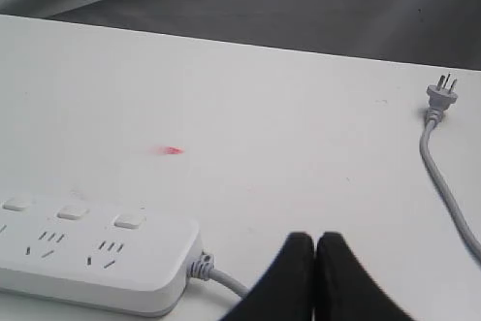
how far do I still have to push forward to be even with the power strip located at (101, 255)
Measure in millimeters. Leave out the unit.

161

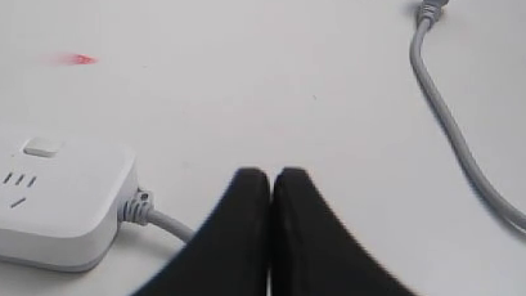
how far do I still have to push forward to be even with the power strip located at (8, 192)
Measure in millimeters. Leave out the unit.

165

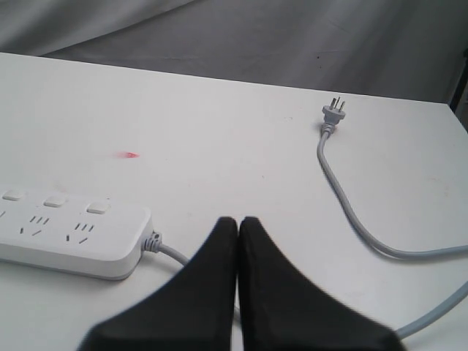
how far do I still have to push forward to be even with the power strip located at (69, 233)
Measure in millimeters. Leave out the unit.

162

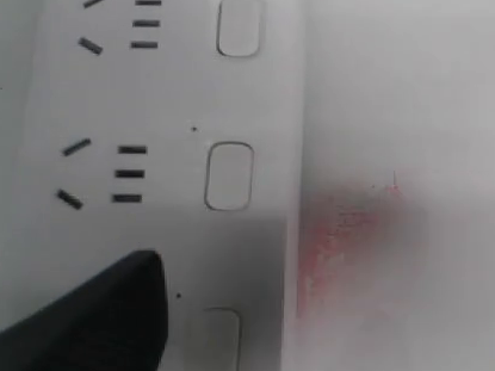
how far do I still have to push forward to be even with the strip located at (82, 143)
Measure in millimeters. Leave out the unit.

45

